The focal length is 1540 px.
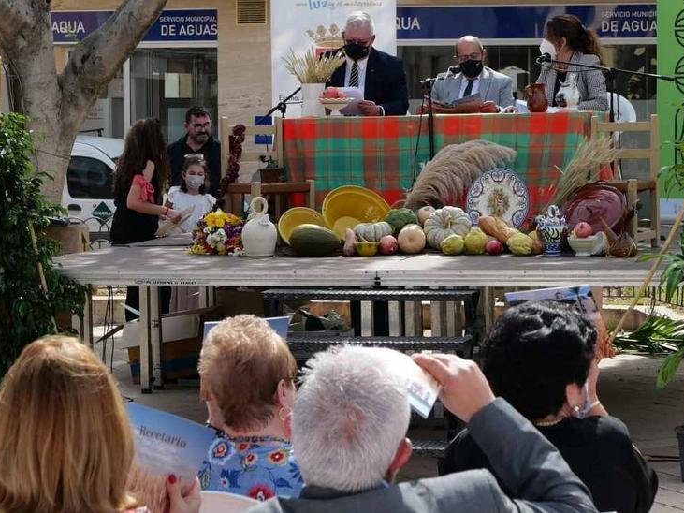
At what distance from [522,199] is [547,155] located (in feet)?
1.86

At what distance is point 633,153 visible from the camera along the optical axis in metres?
9.13

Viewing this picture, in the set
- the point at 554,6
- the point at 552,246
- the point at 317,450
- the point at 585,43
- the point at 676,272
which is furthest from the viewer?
the point at 554,6

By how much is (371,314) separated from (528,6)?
40.0 feet

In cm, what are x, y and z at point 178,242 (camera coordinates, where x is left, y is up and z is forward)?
(105, 9, 995)

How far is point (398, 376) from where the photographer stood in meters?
2.64

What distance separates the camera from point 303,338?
7.69 m

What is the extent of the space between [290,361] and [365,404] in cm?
107

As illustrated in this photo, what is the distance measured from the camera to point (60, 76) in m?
11.1

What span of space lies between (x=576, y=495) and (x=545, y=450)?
0.10m

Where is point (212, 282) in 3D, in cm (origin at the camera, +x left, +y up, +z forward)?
(66, -13, 785)

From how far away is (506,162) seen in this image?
9196 millimetres

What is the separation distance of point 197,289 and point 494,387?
724cm

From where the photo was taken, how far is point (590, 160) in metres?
8.79

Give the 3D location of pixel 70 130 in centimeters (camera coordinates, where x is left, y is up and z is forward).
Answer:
(197, 91, 1121)

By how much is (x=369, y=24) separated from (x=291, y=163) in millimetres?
1108

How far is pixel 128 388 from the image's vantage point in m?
10.1

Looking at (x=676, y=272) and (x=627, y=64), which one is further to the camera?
(x=627, y=64)

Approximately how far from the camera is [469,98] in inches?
377

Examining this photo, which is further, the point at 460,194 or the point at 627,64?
the point at 627,64

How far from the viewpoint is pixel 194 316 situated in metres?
10.00

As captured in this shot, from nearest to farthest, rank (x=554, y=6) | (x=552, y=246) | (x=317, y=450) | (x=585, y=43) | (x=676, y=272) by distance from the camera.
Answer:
(x=317, y=450)
(x=676, y=272)
(x=552, y=246)
(x=585, y=43)
(x=554, y=6)
